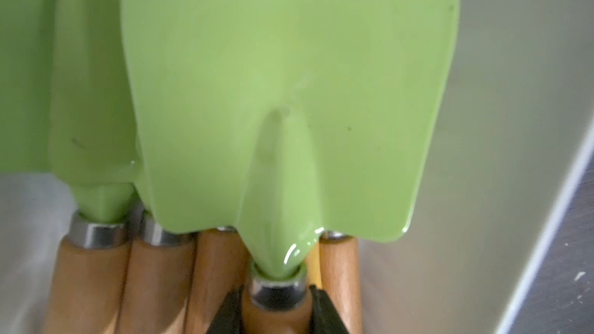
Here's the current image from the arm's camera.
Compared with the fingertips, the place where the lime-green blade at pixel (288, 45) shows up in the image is higher.
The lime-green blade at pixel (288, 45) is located 8.4 cm from the end effector's fingertips.
